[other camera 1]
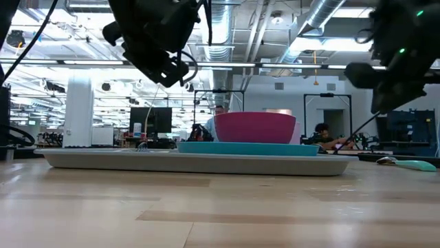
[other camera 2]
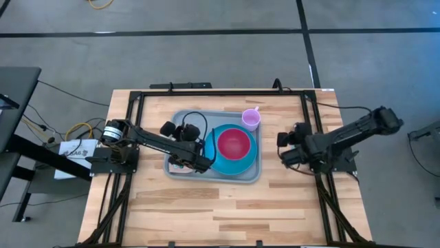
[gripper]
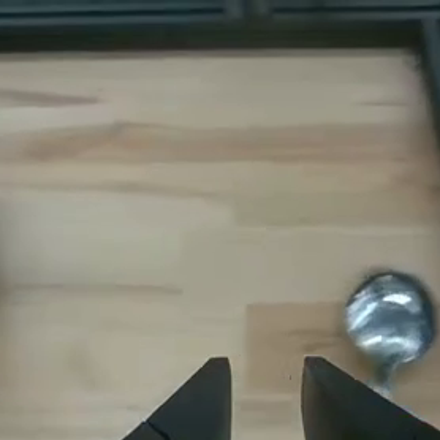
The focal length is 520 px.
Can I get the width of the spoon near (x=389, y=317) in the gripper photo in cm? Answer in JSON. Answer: {"result_cm": 4.1}
